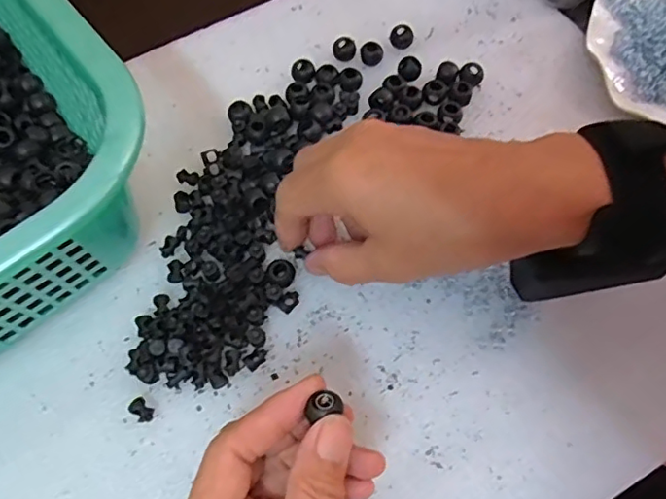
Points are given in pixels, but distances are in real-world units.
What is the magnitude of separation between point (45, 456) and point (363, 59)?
30.2cm

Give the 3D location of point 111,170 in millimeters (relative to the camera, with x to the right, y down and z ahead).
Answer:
(-91, -32, 237)

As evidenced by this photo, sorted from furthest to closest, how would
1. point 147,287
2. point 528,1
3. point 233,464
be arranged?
point 528,1
point 147,287
point 233,464

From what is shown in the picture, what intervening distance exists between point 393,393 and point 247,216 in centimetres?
12.8

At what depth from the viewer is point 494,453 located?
28.0 cm

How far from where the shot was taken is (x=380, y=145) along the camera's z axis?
0.814 ft

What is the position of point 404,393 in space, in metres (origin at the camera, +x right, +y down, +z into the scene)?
(0.037, 0.073, 0.294)

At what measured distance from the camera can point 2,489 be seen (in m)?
0.280

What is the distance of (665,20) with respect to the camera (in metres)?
0.392

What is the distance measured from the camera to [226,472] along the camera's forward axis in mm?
217

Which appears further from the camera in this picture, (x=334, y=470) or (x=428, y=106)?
(x=428, y=106)

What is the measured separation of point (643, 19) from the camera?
1.292 feet

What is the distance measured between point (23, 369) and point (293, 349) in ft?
0.469

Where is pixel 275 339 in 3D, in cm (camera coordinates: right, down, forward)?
(-3.1, 4.8, 30.9)

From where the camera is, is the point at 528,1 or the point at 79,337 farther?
the point at 528,1

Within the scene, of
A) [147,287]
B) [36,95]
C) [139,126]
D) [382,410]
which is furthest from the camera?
[36,95]

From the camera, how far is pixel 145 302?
318mm

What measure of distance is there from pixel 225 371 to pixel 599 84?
29.2 centimetres

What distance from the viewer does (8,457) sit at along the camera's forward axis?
0.943 feet

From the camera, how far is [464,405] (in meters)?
0.290

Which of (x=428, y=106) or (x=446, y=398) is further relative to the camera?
(x=428, y=106)

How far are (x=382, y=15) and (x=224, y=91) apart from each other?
0.128m

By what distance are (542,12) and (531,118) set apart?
99mm
